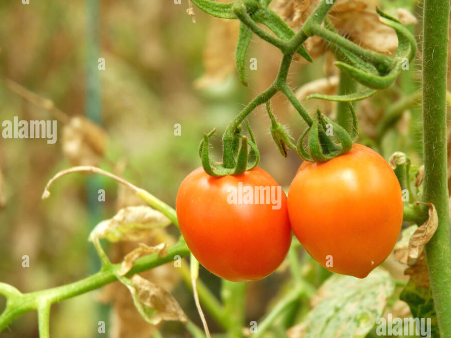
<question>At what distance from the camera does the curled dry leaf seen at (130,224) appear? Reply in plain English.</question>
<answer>About 36.0 centimetres.</answer>
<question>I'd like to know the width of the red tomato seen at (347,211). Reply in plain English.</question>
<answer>Somewhere near 3.7 centimetres.</answer>
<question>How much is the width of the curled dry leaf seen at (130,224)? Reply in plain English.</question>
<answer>Maybe 1.4 centimetres.</answer>
